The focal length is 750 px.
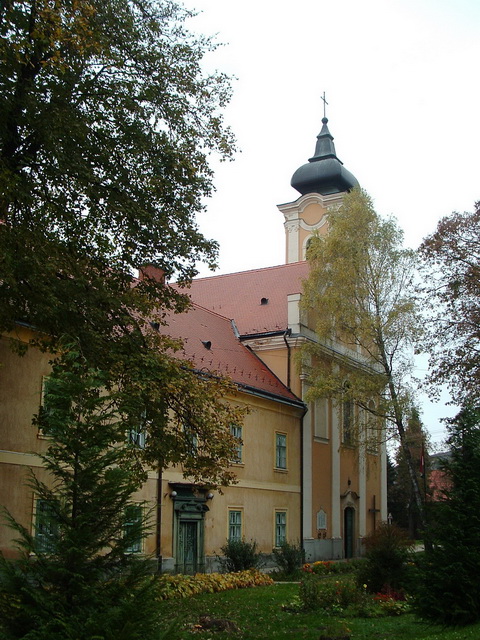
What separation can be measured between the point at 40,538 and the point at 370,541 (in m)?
18.2

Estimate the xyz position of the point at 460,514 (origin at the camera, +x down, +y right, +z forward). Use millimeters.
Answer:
(2842, 3222, 10945)

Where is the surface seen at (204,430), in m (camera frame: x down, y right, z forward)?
(1.93, -0.62, 13.05)

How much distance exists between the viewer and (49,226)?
12336 mm

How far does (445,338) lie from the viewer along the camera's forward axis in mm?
21969

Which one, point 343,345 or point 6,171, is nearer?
point 6,171

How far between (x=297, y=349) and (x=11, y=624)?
23.3 meters

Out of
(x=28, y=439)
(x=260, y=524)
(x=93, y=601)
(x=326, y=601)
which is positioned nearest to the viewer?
(x=93, y=601)

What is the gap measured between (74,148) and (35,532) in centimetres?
743

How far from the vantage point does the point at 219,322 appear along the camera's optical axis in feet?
97.8

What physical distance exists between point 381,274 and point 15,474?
1414 cm

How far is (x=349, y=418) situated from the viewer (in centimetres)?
2825

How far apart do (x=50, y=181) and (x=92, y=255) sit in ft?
4.58

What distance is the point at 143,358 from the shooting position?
12.2 meters

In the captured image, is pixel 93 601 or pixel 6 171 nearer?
pixel 93 601

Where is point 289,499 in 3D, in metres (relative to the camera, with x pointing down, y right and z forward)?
(6.48, 1.79, 27.03)

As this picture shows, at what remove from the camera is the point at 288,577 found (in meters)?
21.2

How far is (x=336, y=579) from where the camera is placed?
20.2m

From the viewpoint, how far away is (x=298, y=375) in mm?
28531

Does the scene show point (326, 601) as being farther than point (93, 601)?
Yes

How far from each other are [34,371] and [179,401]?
17.4ft

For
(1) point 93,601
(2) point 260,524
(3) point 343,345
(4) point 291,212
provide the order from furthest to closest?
(4) point 291,212 > (3) point 343,345 > (2) point 260,524 > (1) point 93,601

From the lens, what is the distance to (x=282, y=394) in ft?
90.3
